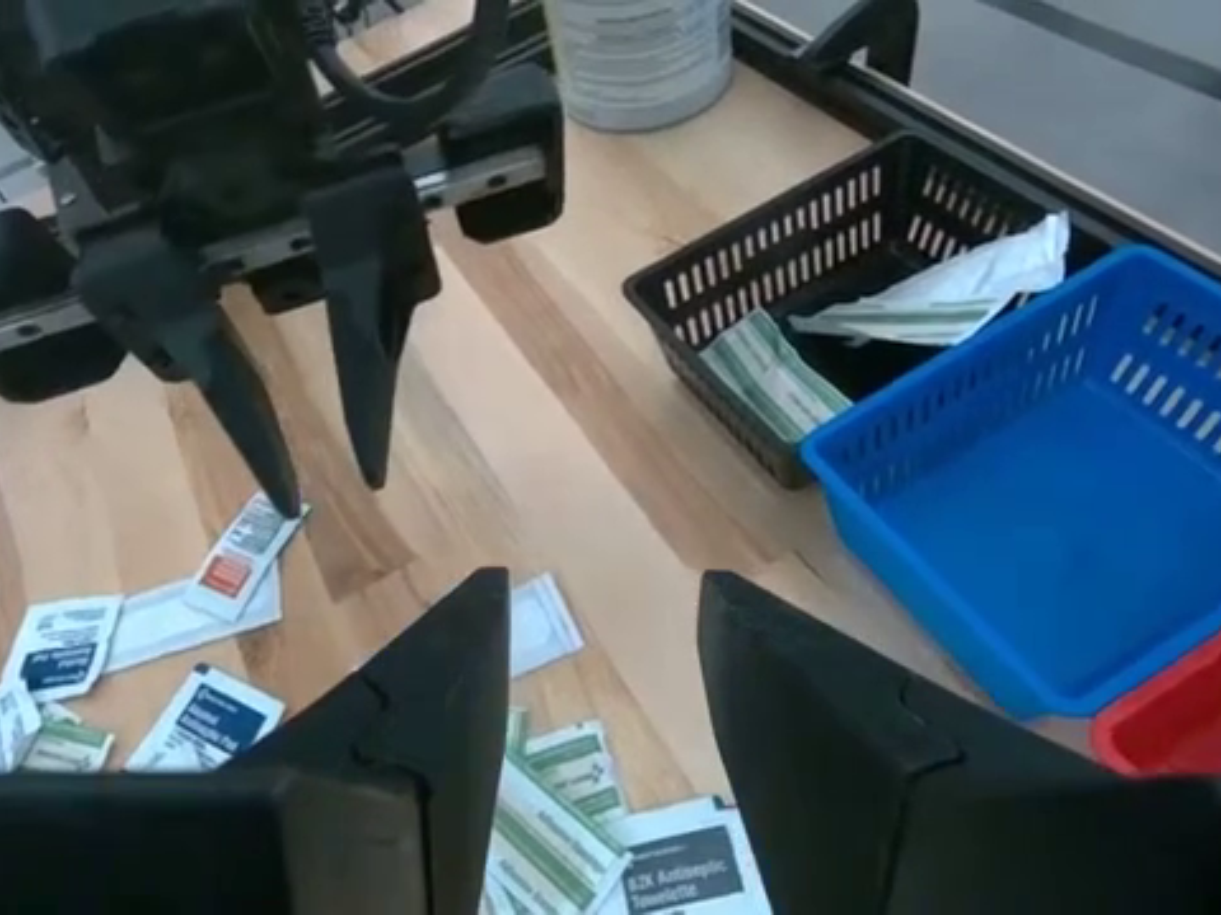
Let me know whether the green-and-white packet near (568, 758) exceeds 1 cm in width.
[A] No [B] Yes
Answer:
B
